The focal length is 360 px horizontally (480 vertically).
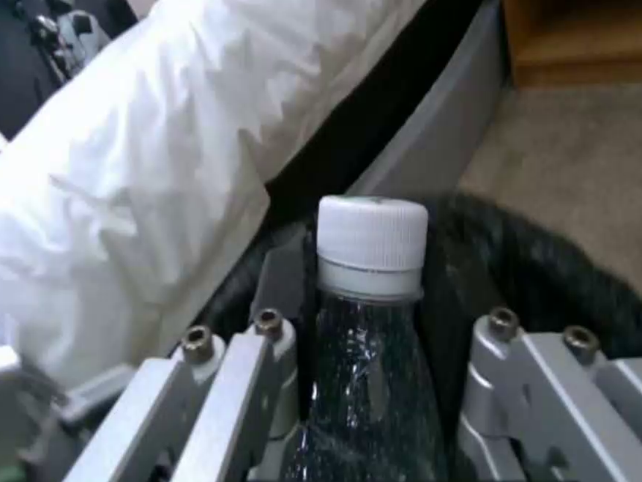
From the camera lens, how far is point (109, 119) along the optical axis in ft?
1.520

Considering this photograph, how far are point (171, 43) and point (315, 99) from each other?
0.236 meters

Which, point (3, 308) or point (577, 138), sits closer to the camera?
point (3, 308)

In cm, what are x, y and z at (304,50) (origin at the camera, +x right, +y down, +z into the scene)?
(-2.6, -23.5, 59.7)

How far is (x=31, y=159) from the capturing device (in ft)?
1.428

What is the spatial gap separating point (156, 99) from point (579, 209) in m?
0.757

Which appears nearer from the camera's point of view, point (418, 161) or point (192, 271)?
point (192, 271)

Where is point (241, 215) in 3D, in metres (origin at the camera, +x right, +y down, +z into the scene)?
(-0.124, -0.029, 0.562)

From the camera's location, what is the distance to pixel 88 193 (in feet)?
1.460

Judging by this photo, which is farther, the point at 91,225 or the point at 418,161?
the point at 418,161

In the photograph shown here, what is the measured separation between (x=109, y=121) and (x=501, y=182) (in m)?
0.781

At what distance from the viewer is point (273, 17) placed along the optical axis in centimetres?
56.2

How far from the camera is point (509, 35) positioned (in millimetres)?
910

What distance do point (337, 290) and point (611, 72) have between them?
1012 mm

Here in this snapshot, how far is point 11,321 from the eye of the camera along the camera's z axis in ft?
1.341

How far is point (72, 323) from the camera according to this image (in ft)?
1.448

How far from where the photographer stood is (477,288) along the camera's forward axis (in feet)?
0.300

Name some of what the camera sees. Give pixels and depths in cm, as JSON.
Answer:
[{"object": "white cap", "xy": [372, 238], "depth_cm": 11.0}]
